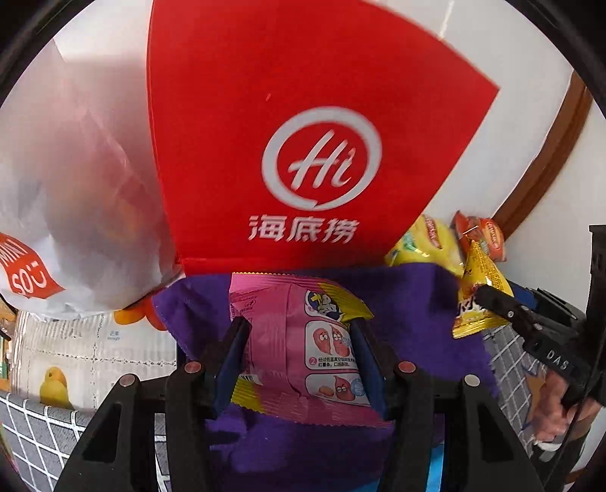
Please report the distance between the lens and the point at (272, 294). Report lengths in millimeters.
Looks like 110 millimeters.
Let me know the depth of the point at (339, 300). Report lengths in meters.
That's 0.120 meters.
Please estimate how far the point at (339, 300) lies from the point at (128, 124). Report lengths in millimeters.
About 247 millimeters.
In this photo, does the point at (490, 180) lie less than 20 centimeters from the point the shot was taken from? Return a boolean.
false
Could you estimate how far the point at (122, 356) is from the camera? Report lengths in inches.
Its depth is about 6.5 inches.
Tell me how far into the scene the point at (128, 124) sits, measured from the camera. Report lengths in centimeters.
Depth: 15.1 centimeters.
